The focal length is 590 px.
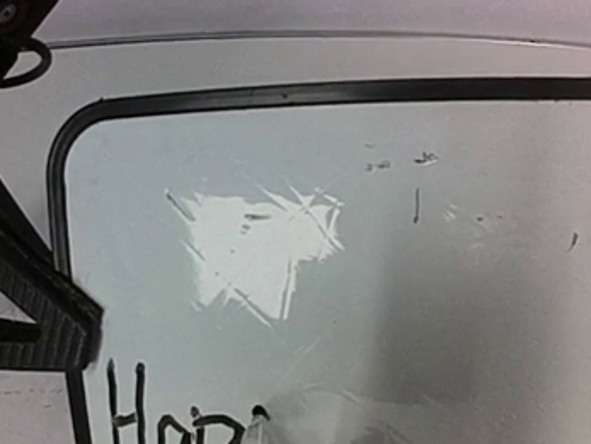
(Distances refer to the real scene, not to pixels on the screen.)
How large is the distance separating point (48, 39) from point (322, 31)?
0.405m

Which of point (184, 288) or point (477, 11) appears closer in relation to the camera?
point (184, 288)

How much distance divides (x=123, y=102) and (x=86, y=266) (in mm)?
46

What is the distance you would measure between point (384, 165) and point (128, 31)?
0.647m

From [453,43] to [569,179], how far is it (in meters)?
0.428

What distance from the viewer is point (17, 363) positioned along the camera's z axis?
0.154 m

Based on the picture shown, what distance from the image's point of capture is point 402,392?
0.483 ft

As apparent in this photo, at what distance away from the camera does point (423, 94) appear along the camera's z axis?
5.33 inches

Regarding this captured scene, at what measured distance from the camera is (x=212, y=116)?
5.64 inches

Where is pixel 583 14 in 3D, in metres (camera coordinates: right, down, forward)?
(0.281, -0.197, 0.499)

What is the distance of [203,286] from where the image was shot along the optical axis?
15.0 centimetres

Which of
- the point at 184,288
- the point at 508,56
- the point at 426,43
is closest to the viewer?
the point at 184,288

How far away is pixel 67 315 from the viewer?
6.04 inches

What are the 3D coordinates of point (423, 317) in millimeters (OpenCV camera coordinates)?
(32, 24, 143)

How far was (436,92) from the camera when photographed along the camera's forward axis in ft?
0.442

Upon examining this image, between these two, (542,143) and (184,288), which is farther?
(184,288)

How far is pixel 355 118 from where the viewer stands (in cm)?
13.8

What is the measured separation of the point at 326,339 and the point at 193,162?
0.056 metres

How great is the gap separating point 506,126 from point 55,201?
4.71 inches

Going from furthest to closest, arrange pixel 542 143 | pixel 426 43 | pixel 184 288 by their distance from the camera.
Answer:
1. pixel 426 43
2. pixel 184 288
3. pixel 542 143

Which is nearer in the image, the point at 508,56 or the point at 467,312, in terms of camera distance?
the point at 467,312

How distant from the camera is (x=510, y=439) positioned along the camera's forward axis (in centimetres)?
14.5

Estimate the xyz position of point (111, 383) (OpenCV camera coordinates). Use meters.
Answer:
(-0.053, 0.047, 0.160)
